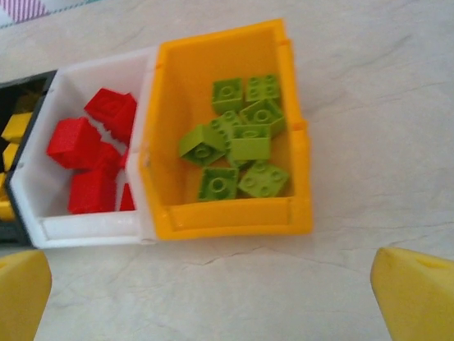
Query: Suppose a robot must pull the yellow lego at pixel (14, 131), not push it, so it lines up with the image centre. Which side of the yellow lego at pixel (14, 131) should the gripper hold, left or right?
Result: Right.
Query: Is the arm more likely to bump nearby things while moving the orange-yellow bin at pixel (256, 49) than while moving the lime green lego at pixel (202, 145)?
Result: Yes.
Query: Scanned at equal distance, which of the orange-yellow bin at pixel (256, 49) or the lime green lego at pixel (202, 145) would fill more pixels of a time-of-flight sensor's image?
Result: The orange-yellow bin.
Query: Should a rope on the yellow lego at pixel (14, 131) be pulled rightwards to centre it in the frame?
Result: Yes.
